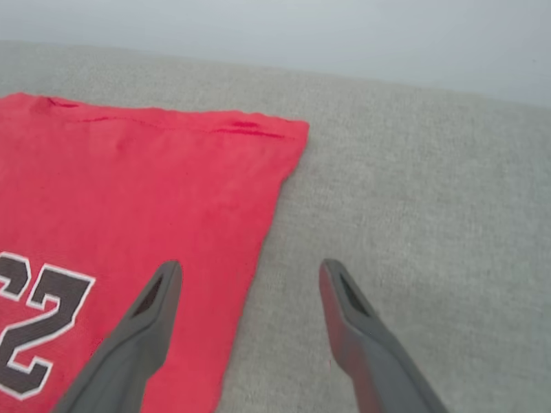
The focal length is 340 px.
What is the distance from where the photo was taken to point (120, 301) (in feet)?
0.699

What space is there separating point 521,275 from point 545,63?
292 millimetres

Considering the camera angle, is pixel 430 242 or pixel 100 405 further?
pixel 430 242

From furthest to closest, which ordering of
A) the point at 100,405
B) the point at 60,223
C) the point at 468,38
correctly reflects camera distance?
the point at 468,38 → the point at 60,223 → the point at 100,405

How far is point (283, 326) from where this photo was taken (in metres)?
0.206

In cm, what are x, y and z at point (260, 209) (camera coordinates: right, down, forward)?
(-1.1, 0.3, 24.0)

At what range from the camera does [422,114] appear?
28.3cm

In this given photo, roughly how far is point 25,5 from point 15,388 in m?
0.540

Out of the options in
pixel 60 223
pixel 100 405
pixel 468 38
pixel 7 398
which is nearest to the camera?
pixel 100 405

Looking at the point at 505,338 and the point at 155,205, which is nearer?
the point at 505,338

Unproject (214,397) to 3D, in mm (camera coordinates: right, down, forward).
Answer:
(-34, 108, 189)

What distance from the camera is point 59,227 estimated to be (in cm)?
24.1

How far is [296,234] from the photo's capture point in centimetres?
23.2

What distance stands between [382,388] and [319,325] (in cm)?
14.2

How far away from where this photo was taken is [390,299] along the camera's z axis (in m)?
0.211

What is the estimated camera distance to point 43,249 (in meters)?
0.235

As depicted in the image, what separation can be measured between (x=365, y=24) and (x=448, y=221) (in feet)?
0.878

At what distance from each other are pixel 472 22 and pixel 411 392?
16.27 inches

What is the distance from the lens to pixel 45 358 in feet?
0.657

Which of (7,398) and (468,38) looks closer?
(7,398)

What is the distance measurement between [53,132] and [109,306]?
0.176 metres

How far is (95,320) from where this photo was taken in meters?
0.209

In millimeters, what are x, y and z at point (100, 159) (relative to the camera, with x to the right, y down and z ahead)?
(-143, -39, 268)
